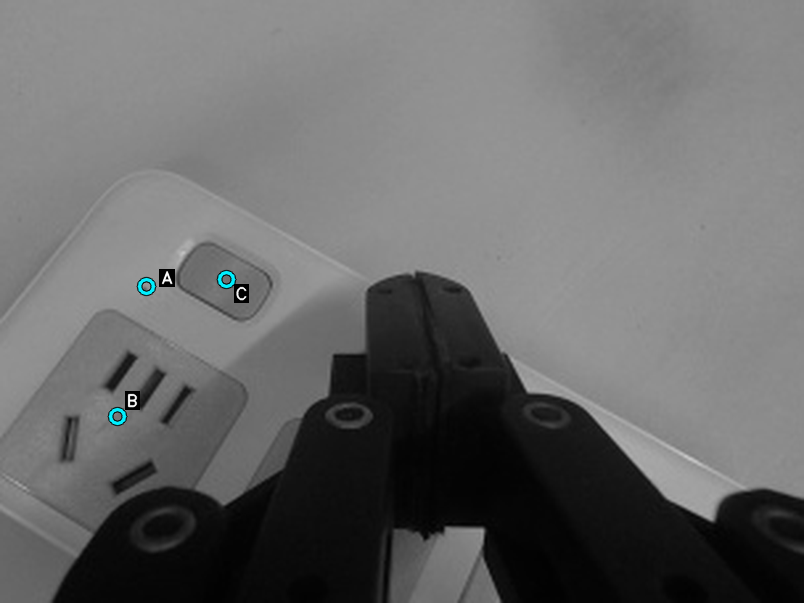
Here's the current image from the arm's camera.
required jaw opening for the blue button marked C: 1.2 centimetres
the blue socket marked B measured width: 3.4 centimetres
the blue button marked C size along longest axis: 1.8 centimetres
